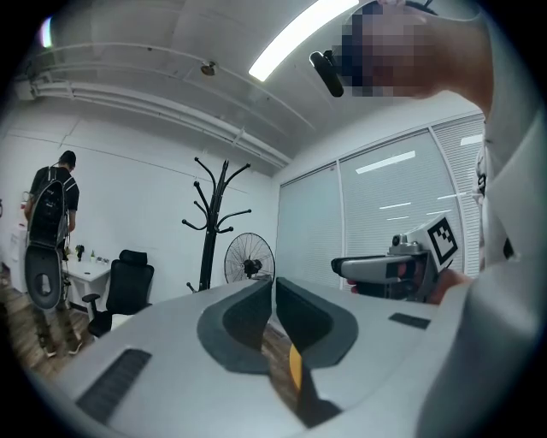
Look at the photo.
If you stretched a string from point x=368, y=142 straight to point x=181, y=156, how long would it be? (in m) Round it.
2.5 m.
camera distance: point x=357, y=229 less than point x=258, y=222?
Yep.
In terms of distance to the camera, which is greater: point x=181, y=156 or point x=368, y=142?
Point x=181, y=156.
